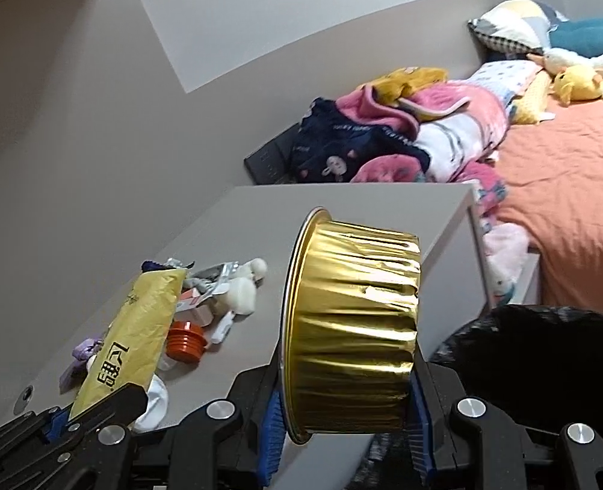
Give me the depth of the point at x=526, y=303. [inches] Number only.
24.2
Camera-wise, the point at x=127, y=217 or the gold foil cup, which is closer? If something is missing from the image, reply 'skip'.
gold foil cup
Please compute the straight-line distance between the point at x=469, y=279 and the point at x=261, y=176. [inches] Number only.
20.0
